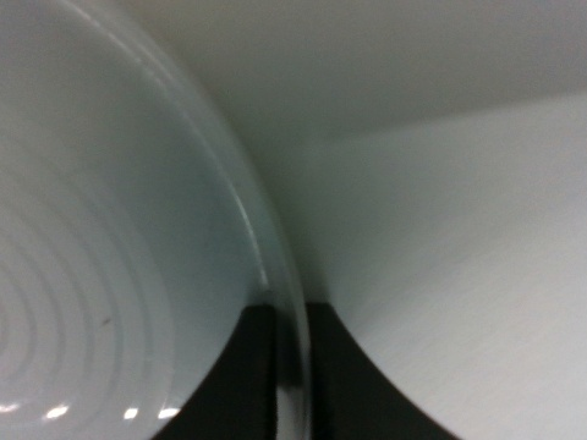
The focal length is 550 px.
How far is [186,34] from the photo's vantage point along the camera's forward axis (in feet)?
0.329

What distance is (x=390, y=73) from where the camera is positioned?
0.099 m

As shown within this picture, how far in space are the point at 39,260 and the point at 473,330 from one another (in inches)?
3.52

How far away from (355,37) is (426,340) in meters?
0.062

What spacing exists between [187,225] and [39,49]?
4.1 cm

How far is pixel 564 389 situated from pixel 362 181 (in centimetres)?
5.9

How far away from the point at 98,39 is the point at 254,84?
29 millimetres

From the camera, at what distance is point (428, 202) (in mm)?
106

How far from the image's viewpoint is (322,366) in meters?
0.091

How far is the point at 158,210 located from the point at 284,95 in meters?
0.033

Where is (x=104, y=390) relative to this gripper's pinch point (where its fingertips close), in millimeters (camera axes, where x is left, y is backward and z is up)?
(43, -1, -5)

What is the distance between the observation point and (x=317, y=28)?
0.098 m

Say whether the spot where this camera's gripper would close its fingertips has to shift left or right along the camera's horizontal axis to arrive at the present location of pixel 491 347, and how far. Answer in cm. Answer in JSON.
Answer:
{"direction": "right", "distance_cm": 3.9}

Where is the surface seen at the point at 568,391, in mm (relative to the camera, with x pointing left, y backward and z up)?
(-56, -115, -35)

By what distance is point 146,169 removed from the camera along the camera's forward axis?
4.09 inches

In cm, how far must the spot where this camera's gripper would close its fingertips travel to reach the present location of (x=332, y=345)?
2.5

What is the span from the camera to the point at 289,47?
0.326ft

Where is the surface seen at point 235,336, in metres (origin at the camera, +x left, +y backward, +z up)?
(0.011, -0.101, -0.021)

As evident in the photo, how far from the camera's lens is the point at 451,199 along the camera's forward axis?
10.5 centimetres

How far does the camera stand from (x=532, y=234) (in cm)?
10.6

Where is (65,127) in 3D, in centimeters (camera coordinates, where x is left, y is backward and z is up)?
(4.3, -10.2, 1.7)
